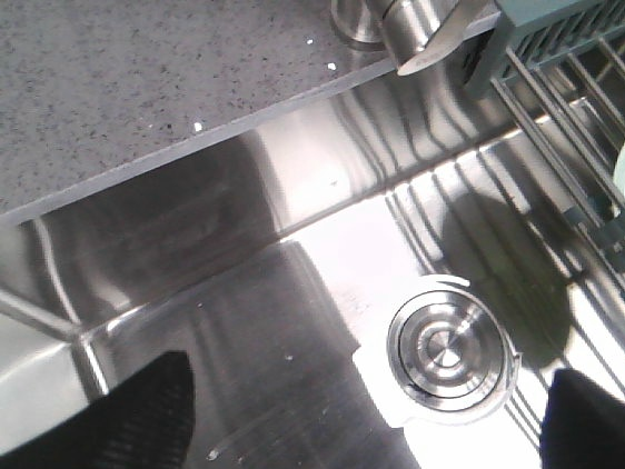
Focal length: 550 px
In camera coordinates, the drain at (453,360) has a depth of 495 millimetres.
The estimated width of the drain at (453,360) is 110 millimetres.
